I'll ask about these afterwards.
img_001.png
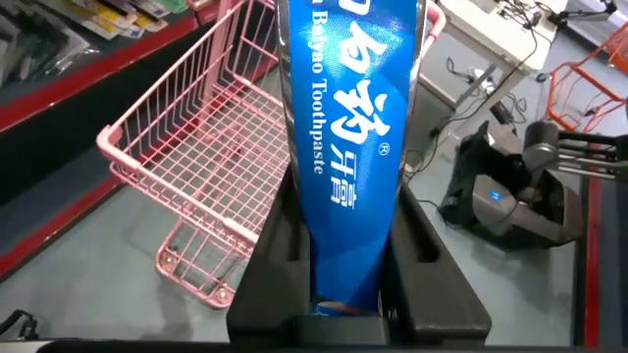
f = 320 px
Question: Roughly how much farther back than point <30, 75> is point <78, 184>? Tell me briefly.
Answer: Around 31.5cm, I think.

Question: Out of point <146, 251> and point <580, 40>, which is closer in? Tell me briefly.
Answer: Pretty sure it's point <146, 251>.

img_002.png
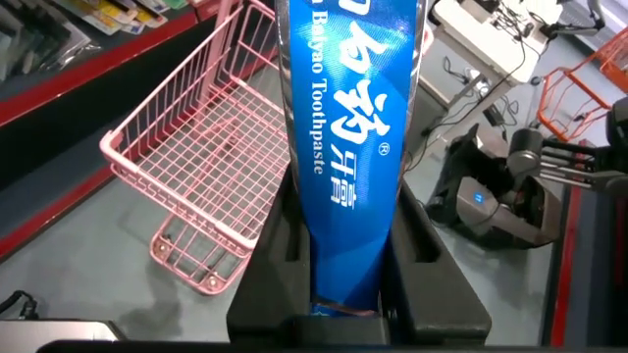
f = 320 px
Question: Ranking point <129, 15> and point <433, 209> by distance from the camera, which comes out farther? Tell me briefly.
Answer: That would be point <433, 209>.

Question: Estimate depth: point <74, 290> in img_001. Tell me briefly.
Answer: 100.0cm.

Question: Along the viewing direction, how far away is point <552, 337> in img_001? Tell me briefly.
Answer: Roughly 146.4cm.

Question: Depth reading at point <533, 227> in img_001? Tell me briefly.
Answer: The camera is 141.3cm from point <533, 227> in img_001.

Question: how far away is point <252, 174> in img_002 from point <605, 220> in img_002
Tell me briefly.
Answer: Approximately 214.5cm.

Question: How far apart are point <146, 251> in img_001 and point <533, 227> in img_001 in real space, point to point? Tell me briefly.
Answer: Close to 156.5cm.

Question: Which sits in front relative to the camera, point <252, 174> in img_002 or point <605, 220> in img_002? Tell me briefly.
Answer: Point <252, 174> in img_002, by the look of it.

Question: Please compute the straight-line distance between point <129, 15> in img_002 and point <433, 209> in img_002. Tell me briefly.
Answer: About 139.1cm, straight-line.

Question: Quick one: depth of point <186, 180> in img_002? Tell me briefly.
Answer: Around 126.4cm.

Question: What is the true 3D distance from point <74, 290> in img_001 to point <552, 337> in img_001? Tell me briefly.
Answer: roughly 191.8cm

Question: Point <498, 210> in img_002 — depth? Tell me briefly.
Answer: Maybe 147.8cm.

